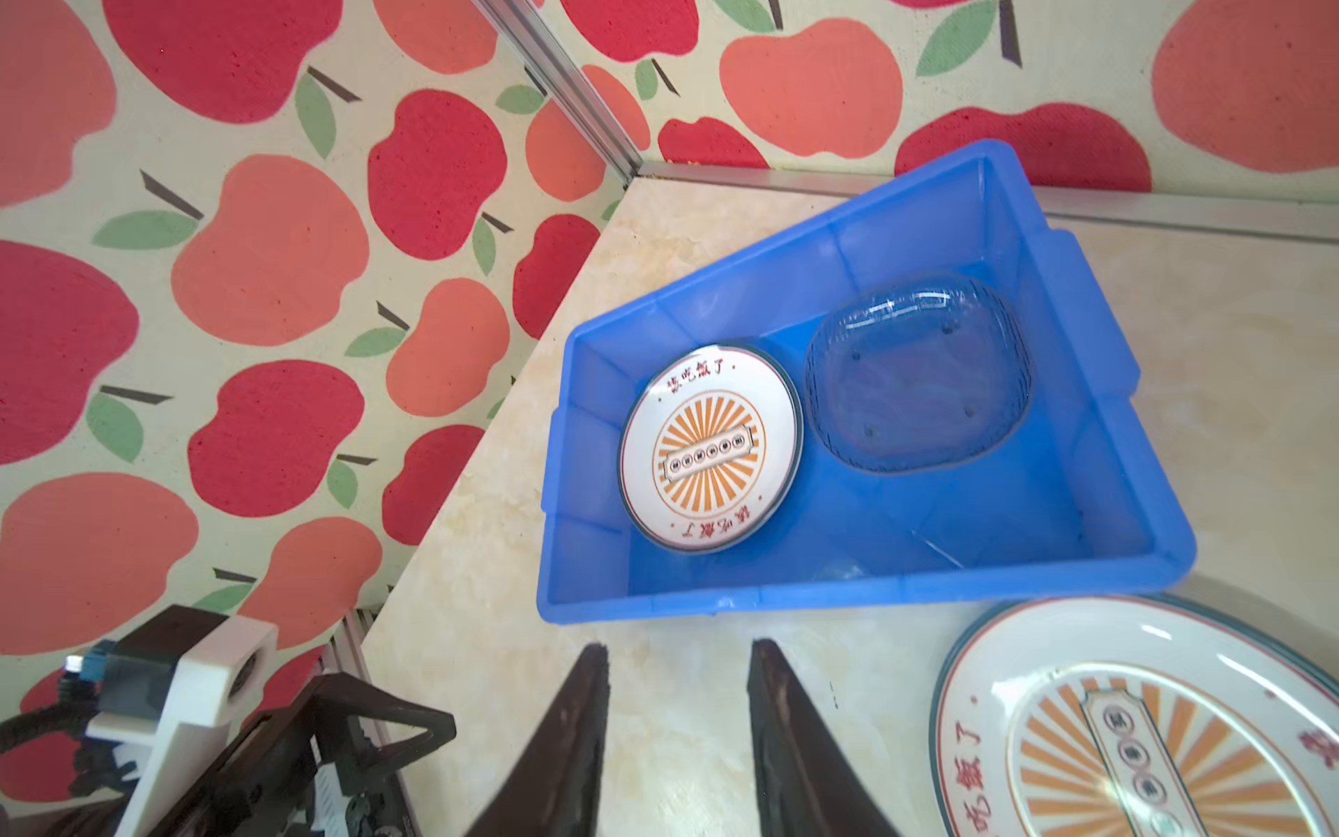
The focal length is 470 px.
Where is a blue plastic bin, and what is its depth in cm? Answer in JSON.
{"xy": [1057, 515], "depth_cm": 27.6}
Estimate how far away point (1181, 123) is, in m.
0.294
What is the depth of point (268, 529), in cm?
56.2
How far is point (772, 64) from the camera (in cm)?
43.2
